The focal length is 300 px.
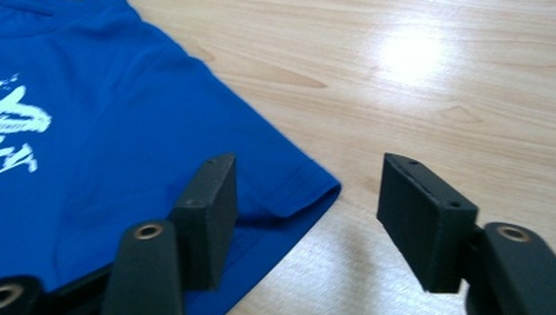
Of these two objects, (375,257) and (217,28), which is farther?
(217,28)

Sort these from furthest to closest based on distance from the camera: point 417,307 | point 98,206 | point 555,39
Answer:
1. point 555,39
2. point 98,206
3. point 417,307

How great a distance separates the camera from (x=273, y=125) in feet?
0.526

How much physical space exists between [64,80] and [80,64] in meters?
0.015

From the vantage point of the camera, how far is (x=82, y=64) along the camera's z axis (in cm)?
18.7

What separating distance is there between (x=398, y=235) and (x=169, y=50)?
16.4 centimetres

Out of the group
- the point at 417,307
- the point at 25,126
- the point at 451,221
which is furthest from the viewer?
the point at 25,126

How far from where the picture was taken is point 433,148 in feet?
0.491

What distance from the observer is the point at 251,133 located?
6.15 inches

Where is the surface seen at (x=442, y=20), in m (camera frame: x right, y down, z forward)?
(0.113, -0.094, 0.203)

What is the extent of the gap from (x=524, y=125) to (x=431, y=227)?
13.1 cm

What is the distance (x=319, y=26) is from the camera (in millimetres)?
203

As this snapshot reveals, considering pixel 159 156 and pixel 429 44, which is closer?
pixel 159 156

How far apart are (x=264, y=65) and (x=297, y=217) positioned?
100 millimetres

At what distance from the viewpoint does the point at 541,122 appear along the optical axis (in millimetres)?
156

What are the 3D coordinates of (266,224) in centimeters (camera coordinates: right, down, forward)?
(-0.5, 2.9, 13.0)

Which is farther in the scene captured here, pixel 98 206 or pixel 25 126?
pixel 25 126

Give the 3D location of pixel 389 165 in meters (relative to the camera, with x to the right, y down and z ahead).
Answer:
(0.034, 0.002, 0.091)

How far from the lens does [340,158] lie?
0.487ft

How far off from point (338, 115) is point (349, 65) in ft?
0.132

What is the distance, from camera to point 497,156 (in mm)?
146

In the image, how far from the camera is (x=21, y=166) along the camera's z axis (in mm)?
149

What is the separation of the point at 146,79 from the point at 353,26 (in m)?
0.137
